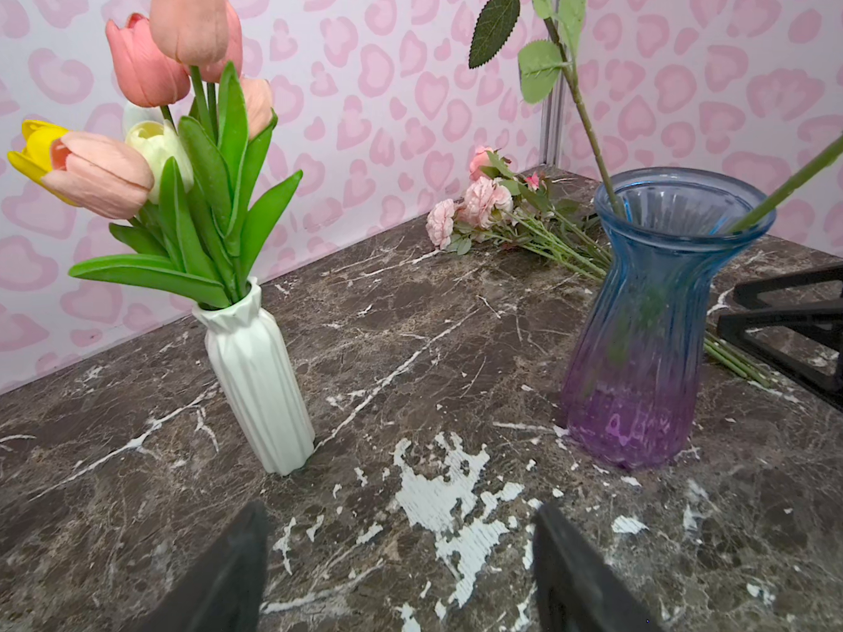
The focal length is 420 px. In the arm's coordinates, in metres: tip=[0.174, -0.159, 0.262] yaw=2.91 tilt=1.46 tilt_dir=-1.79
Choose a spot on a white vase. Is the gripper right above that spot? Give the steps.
White vase: at (247, 349)
Going straight down, the gripper lands: below the picture
Error right in the picture ≈ -0.127 m
Error up in the picture ≈ 0.191 m
Picture right, in the arm's axes = (cos(yaw), sin(yaw)) = (cos(2.91), sin(2.91)) = (-0.973, 0.230)
Picture up, in the arm's axes = (-sin(yaw), cos(yaw)) = (-0.230, -0.973)
Move = error right × picture right + error up × picture up = -0.127 × (-0.973, 0.230) + 0.191 × (-0.230, -0.973) = (0.080, -0.215) m
Target = tip + move = (0.174, -0.159) + (0.080, -0.215) = (0.254, -0.374) m
Distance to move = √(0.080² + (-0.215)²) = 0.229 m
Lined up (within 0.02 m)? 0.229 ≥ 0.02, so no
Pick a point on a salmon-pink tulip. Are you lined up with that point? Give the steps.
Salmon-pink tulip: at (189, 16)
Going straight down, the gripper lands: below the picture
Error right in the picture ≈ -0.082 m
Error up in the picture ≈ 0.164 m
Picture right, in the arm's axes = (cos(yaw), sin(yaw)) = (cos(2.91), sin(2.91)) = (-0.973, 0.230)
Picture up, in the arm's axes = (-sin(yaw), cos(yaw)) = (-0.230, -0.973)
Move = error right × picture right + error up × picture up = -0.082 × (-0.973, 0.230) + 0.164 × (-0.230, -0.973) = (0.042, -0.178) m
Target = tip + move = (0.174, -0.159) + (0.042, -0.178) = (0.216, -0.337) m
Distance to move = √(0.042² + (-0.178)²) = 0.183 m
Lined up (within 0.02 m)? 0.183 ≥ 0.02, so no
